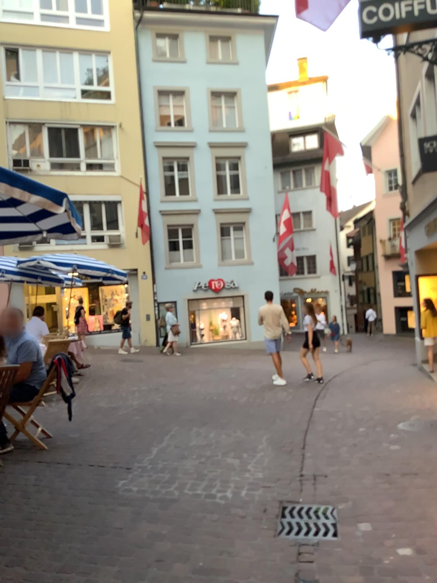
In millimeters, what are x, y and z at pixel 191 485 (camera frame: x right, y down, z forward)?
(-198, 1502, 3600)

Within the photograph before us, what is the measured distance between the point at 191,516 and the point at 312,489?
950 millimetres

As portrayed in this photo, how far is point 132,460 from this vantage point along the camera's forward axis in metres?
4.14

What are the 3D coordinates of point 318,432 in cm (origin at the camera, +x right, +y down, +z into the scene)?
(101, 147, 479)

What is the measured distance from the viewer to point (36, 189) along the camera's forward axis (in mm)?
2734

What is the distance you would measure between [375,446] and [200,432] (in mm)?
1701

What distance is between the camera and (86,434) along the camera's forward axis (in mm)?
4855

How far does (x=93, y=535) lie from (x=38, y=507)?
59 centimetres

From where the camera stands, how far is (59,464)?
4.02 meters

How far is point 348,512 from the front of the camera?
3104 millimetres

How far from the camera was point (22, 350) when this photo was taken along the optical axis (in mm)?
4551

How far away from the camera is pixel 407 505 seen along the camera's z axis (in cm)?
312

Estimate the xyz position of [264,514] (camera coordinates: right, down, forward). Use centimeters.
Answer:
(30, 150, 312)

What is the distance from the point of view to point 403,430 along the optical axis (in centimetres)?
464

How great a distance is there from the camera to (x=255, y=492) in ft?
11.4
